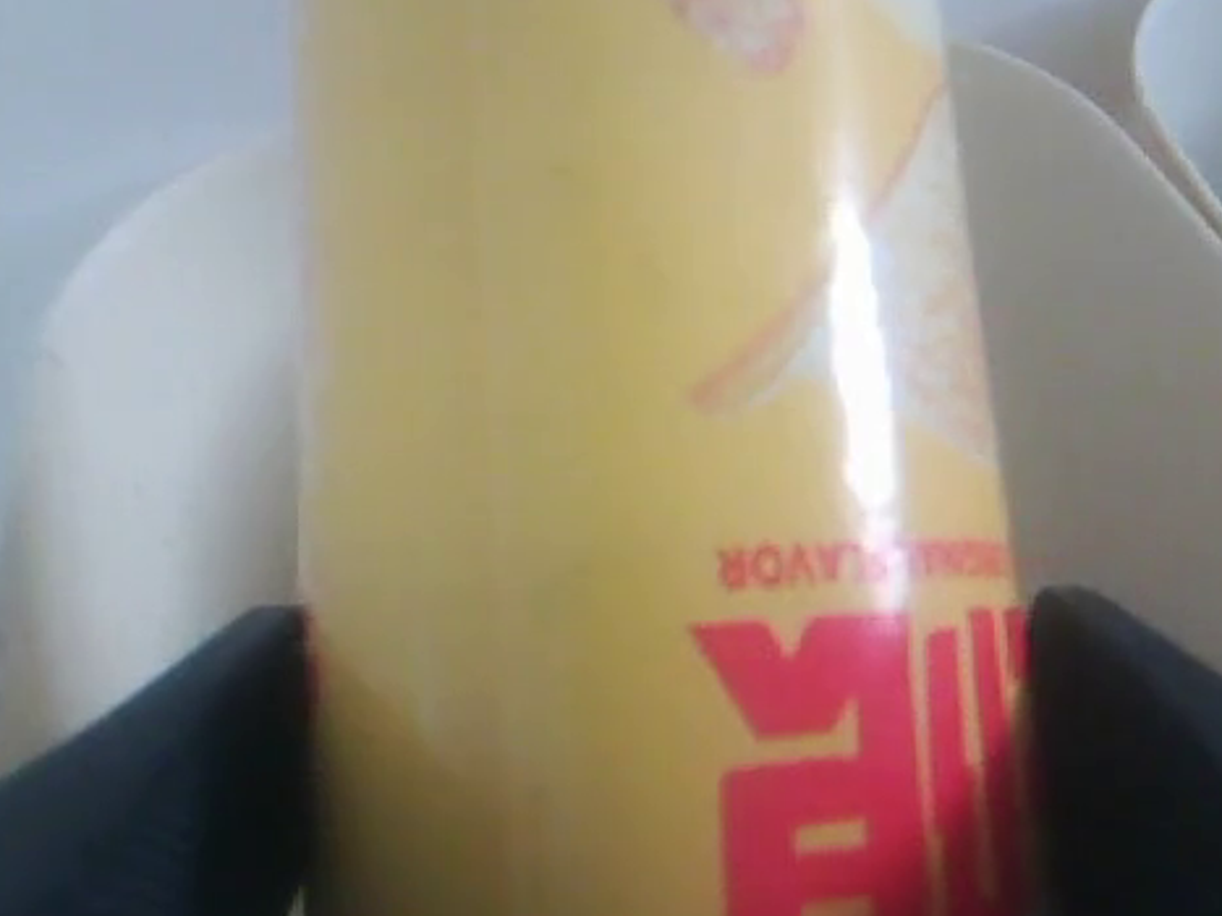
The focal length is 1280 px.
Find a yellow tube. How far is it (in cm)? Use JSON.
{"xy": [660, 563], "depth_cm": 9.0}
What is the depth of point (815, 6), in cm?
10.6
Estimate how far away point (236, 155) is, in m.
0.233
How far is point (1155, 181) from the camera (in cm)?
20.5
